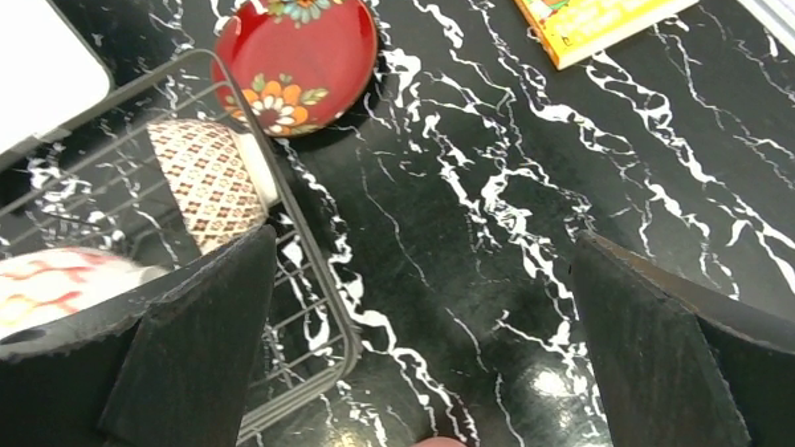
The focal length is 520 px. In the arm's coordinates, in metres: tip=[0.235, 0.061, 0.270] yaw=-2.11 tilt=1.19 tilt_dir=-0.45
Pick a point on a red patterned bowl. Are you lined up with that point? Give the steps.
Red patterned bowl: pixel (300, 45)
Going straight down, the gripper lands at: (497, 304)
Gap right in the image ≈ -0.168 m
Gap up in the image ≈ 0.235 m
Image right, in the arm's axes = (cos(yaw), sin(yaw)) = (cos(-2.11), sin(-2.11)) = (-0.513, -0.858)
Image up, in the arm's axes = (-sin(yaw), cos(yaw)) = (0.858, -0.513)
Move = gap right × image right + gap up × image up = -0.168 × (-0.513, -0.858) + 0.235 × (0.858, -0.513) = (0.288, 0.024) m
New position = tip + move = (0.235, 0.061) + (0.288, 0.024) = (0.523, 0.085) m
Length of the move = √(0.288² + 0.024²) = 0.289 m
Lined up (within 0.02 m)? 0.289 ≥ 0.02, so no
